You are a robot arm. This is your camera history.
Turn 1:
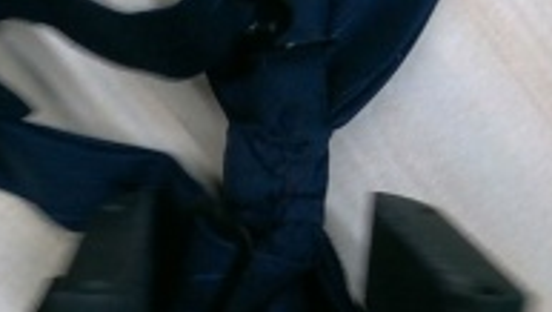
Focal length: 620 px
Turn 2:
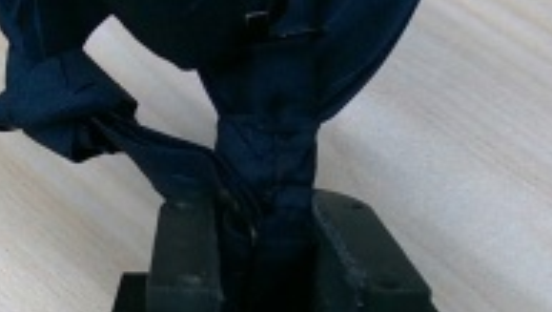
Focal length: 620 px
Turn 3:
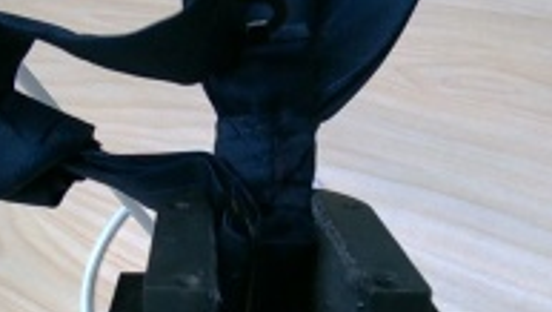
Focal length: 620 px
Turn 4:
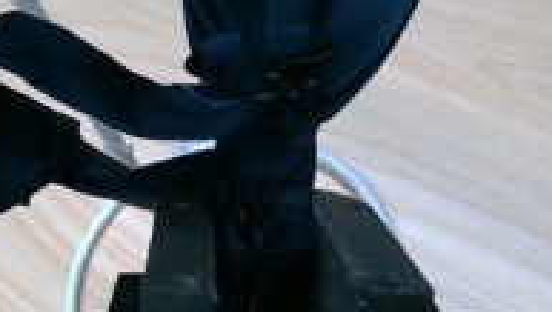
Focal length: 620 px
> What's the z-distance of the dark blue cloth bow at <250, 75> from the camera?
Roughly 0.091 m.
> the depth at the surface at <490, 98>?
I'd estimate 0.271 m.
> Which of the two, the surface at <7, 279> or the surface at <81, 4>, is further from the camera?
The more distant is the surface at <81, 4>.
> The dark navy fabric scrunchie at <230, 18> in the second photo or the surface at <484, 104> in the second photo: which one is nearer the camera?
The dark navy fabric scrunchie at <230, 18> in the second photo, it seems.
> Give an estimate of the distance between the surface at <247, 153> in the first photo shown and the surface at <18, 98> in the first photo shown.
Around 0.035 m.
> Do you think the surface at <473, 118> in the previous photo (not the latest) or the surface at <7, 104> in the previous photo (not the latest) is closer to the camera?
The surface at <7, 104> in the previous photo (not the latest) is in front.
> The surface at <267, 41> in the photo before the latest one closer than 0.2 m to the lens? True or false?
true
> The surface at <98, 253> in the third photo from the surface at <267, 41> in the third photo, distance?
Around 0.249 m, point to point.
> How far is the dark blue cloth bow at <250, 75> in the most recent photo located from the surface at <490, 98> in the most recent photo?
Roughly 0.202 m.
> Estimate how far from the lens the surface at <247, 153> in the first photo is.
It's about 0.092 m away.
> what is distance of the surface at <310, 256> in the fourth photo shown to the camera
Maybe 0.094 m.
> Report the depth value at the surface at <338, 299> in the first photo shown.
Depth: 0.096 m.
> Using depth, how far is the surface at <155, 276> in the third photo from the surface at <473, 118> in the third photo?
Somewhere around 0.252 m.
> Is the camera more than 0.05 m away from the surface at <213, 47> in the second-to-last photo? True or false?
true
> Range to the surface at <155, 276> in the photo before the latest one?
Roughly 0.077 m.
